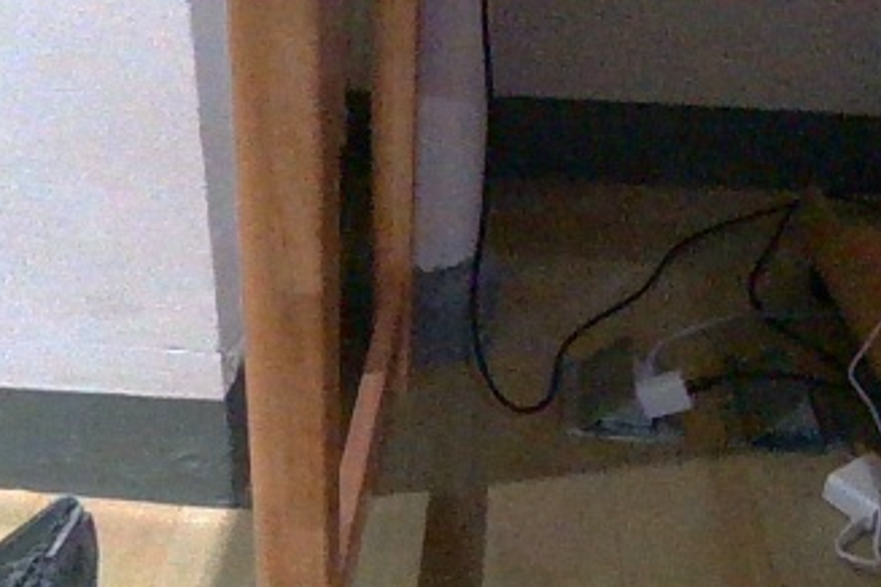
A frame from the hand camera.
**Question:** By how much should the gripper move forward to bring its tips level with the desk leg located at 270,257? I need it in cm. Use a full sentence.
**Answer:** Measured along the approach axis, the fingertips are short of the desk leg located at 270,257 by 31.5 cm.

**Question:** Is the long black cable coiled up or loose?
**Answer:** Loose

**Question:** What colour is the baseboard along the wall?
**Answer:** The baseboard is dark grey.

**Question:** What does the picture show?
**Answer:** A grainy view beneath wooden furniture, with upright wooden legs, pale walls, and black and white cables and adapters on a wood-look floor.

